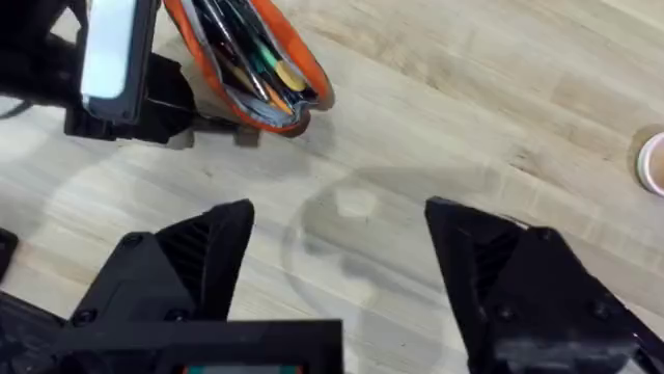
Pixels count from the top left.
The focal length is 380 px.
From where this photo was taken, how far away is the spot at pixel x=329, y=269? (Unit: cm) Return JSON.

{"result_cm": 47.1}

Estimate how far from the lens the spot at pixel x=636, y=302 is. (Unit: cm) Return JSON.

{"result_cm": 47.2}

Along the viewing direction, how far away is the spot at pixel x=331, y=53? (Unit: cm) Return JSON.

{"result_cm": 46.3}

How far is it from the spot at pixel x=636, y=302 over to the spot at pixel x=329, y=269? (Unit: cm) Return JSON.

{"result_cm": 38.5}

Report the depth value at the spot at pixel x=129, y=74. (Unit: cm) Return JSON.

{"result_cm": 23.1}

Guess how far the spot at pixel x=352, y=51 is from the lens. (Unit: cm) Return JSON.

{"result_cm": 46.3}

What depth would a depth sensor at the camera report for the spot at pixel x=402, y=86? (Unit: cm) Return JSON.

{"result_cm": 46.4}

